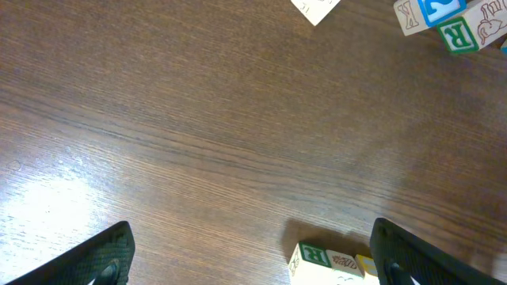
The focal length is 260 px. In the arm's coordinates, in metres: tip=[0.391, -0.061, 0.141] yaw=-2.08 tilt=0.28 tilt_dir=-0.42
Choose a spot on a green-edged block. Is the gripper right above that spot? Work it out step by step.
Green-edged block: pixel (453, 28)
Spot straight below the gripper: (257, 150)
Error right in the picture ≈ 0.153 m
Error up in the picture ≈ 0.105 m
Picture right, in the arm's axes = (cos(yaw), sin(yaw)) = (cos(-2.08), sin(-2.08)) = (-0.487, -0.873)
Picture up, in the arm's axes = (-sin(yaw), cos(yaw)) = (0.873, -0.487)
Move = error right × picture right + error up × picture up = 0.153 × (-0.487, -0.873) + 0.105 × (0.873, -0.487) = (0.017, -0.185) m
Goal = tip + move = (0.391, -0.061) + (0.017, -0.185) = (0.408, -0.246) m
Distance to move = √(0.017² + (-0.185)²) = 0.186 m
Lined up (within 0.02 m)? 0.186 ≥ 0.02, so no
